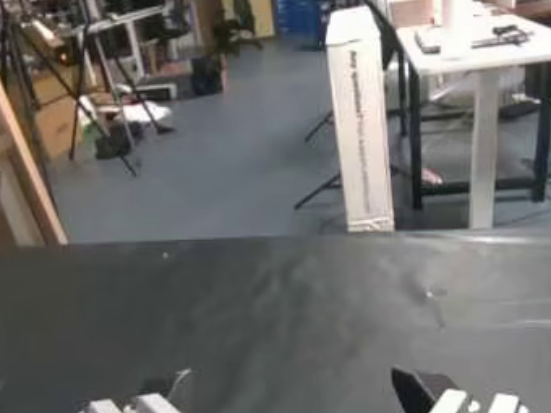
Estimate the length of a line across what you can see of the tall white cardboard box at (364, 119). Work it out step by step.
Physical size ~ 11.1 cm
Opposite edges: (335, 122), (385, 118)
Size in the image = sqrt((385 - 335)**2 + (122 - 118)**2) = 50 px
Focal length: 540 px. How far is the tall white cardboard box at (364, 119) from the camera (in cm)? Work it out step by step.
Depth = focal length * physical size / size in the image = 540 * 11.1 / 50 = 119.9 cm
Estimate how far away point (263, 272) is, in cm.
53.4
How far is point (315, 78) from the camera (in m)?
4.912
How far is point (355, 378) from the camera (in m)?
0.388
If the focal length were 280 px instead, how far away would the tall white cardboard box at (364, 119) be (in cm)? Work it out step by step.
Depth = focal length * physical size / size in the image = 280 * 11.1 / 50 = 62.2 cm
